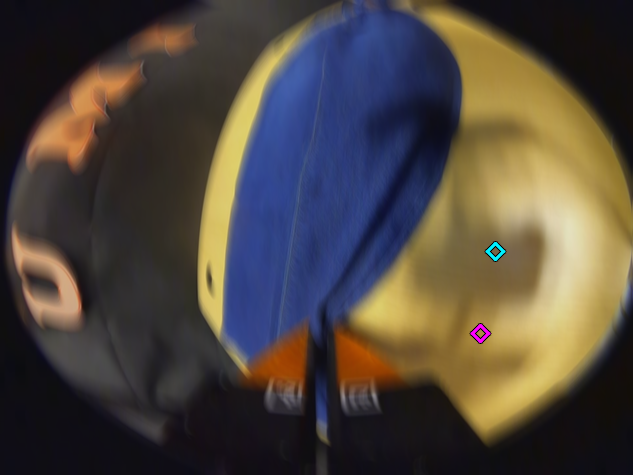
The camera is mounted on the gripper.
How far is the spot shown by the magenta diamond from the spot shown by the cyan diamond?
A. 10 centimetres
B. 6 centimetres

B

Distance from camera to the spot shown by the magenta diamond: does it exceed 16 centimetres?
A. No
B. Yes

A

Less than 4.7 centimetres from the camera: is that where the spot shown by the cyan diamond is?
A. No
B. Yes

A

